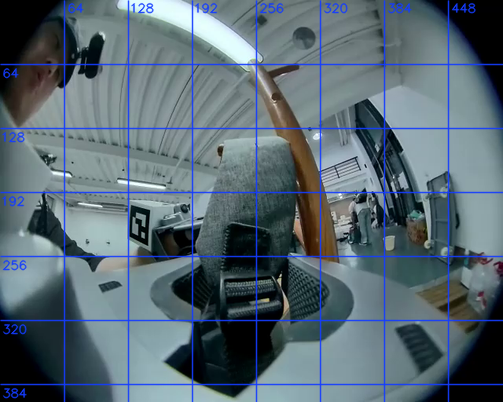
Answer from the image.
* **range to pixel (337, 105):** 113 centimetres
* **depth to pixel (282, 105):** 13 centimetres
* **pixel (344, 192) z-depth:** 480 centimetres
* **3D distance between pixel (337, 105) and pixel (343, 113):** 343 centimetres
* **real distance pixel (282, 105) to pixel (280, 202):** 13 centimetres
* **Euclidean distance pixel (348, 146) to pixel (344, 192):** 213 centimetres
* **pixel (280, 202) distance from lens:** 10 centimetres
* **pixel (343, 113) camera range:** 307 centimetres
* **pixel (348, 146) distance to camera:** 426 centimetres
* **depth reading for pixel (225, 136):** 190 centimetres
